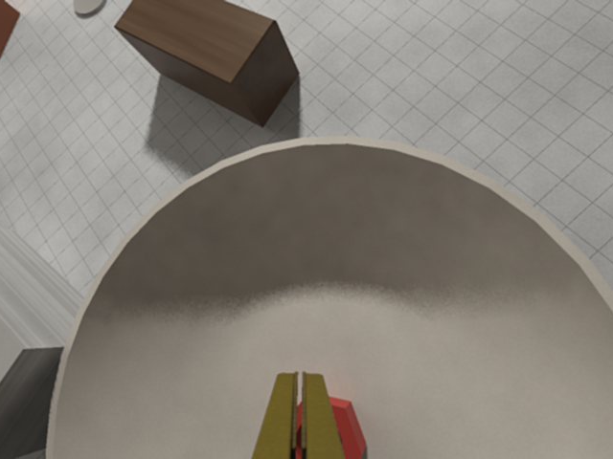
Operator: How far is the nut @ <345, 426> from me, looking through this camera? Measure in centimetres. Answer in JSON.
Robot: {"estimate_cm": 12.8}
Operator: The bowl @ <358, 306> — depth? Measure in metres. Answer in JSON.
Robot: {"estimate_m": 0.150}
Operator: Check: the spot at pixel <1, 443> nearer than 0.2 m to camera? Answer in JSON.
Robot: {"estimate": true}
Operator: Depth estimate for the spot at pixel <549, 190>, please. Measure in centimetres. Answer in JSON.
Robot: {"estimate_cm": 14.6}
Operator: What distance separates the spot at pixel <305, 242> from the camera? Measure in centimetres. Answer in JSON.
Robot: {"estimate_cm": 15.6}
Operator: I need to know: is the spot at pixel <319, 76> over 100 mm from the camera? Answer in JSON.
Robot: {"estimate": true}
